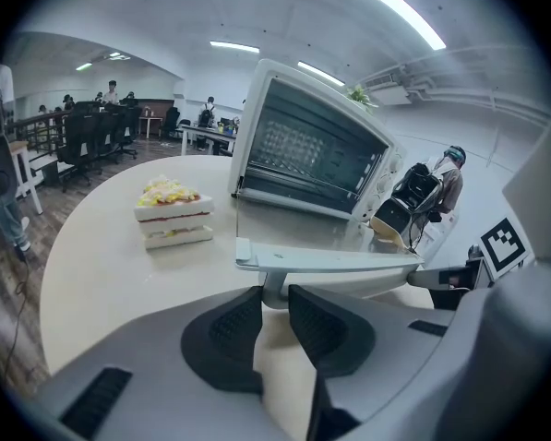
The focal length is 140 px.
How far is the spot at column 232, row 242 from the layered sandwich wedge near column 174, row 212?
8.8 centimetres
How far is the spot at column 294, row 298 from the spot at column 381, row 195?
39.8 centimetres
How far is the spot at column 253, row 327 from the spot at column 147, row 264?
13.2 centimetres
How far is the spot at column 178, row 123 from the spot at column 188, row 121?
34.5 centimetres
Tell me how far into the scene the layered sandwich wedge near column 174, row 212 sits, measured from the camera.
13.1 centimetres
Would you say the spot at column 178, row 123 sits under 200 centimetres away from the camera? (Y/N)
N
